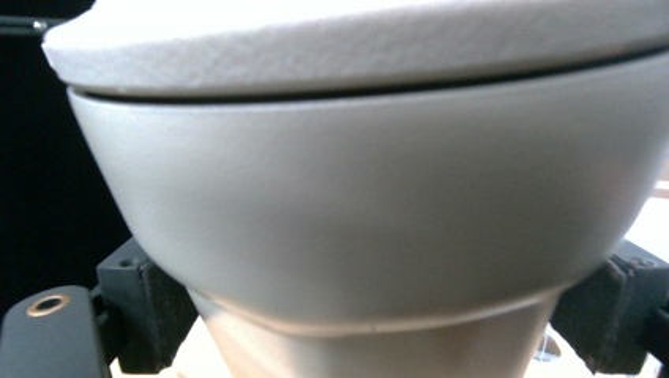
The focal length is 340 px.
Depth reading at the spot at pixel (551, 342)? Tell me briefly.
In camera coordinates, the spot at pixel (551, 342) has a depth of 370mm.
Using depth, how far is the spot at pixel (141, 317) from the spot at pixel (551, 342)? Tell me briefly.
distance from the spot at pixel (141, 317) to the spot at pixel (551, 342) is roughly 430mm
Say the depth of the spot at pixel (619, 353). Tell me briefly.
The spot at pixel (619, 353) appears at a camera distance of 71mm.
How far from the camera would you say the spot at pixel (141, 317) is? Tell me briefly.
The spot at pixel (141, 317) has a depth from the camera of 73mm.
